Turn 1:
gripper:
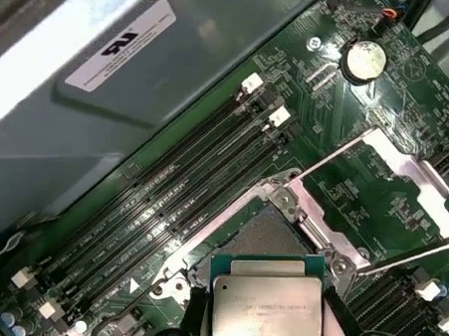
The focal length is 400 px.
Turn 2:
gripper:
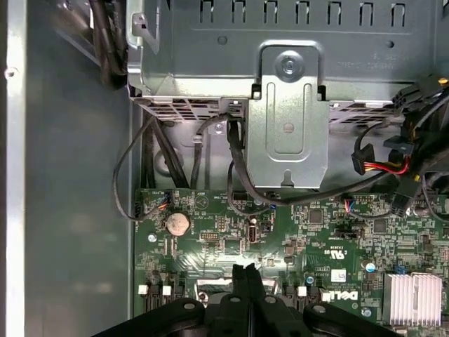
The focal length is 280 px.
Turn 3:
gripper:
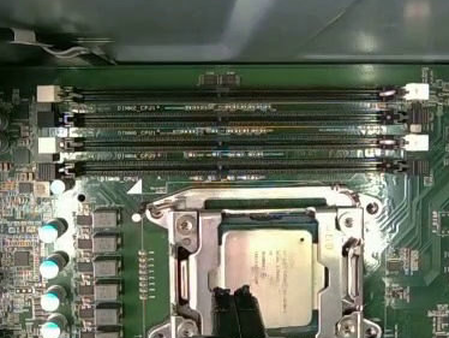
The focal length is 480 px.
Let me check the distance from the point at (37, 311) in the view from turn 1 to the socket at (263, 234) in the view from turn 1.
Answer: approx. 13.0 cm
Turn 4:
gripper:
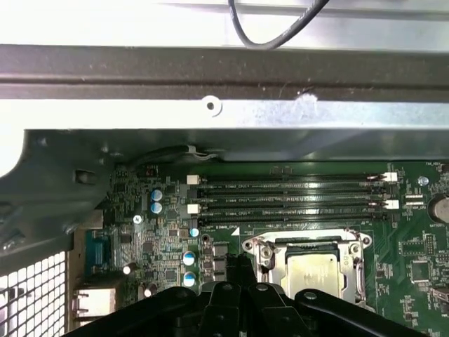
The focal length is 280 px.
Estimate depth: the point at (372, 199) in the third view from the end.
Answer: approx. 25.1 cm
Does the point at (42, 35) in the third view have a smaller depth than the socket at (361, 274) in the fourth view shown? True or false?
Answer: true
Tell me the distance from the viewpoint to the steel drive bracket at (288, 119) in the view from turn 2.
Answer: approx. 16.6 cm
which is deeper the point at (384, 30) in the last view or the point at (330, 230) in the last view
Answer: the point at (384, 30) in the last view
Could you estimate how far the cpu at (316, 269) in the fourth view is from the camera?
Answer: approx. 20.8 cm
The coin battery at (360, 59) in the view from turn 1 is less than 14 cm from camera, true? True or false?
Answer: false
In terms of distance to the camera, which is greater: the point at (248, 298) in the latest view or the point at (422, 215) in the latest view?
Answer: the point at (422, 215) in the latest view
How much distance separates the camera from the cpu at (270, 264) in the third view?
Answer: approx. 20.5 cm
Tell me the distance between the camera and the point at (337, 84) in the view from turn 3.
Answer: approx. 20.8 cm
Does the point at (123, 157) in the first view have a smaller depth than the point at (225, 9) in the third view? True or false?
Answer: false
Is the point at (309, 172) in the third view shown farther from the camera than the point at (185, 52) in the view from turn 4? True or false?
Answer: true
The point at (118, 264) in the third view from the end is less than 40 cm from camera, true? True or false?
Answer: true
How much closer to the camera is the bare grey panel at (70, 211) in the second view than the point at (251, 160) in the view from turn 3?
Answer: 5.4 cm
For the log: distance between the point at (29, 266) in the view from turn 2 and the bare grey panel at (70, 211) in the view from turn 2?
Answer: approx. 5.1 cm
